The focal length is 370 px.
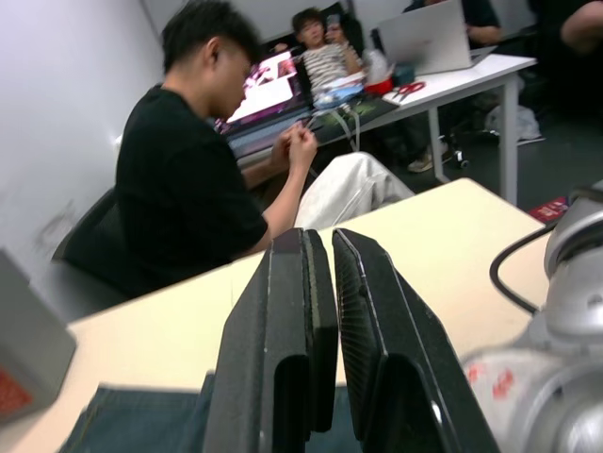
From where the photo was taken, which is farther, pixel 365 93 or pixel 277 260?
pixel 365 93

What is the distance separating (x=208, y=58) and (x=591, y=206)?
0.812 metres

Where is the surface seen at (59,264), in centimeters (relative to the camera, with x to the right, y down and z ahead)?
(-55.6, 9.7, 86.6)

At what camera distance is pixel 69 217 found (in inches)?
37.70

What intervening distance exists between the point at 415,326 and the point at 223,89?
2.937 ft

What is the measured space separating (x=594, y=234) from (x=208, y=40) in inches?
32.93

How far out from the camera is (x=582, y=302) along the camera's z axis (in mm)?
181

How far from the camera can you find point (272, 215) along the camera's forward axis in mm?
913

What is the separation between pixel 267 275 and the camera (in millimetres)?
74

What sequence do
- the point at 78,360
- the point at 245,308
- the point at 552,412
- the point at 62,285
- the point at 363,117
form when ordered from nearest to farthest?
the point at 245,308 → the point at 552,412 → the point at 78,360 → the point at 62,285 → the point at 363,117

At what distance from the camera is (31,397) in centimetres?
46.5

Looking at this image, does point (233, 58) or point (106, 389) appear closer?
point (106, 389)

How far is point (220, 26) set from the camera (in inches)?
32.82

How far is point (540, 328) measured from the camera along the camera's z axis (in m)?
0.194

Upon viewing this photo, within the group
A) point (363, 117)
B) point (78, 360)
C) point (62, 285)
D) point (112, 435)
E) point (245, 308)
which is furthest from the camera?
point (363, 117)

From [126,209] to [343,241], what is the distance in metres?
0.885

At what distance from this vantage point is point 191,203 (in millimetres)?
824

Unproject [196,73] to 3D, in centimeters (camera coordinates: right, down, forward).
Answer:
(-23.2, -34.3, 85.2)

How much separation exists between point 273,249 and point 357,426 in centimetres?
3.8

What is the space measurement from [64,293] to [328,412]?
3.141 ft

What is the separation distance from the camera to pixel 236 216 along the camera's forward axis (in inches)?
33.36

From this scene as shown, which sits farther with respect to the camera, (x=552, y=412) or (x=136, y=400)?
(x=136, y=400)

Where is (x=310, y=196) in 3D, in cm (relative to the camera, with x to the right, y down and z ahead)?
(3.1, -6.7, 94.7)
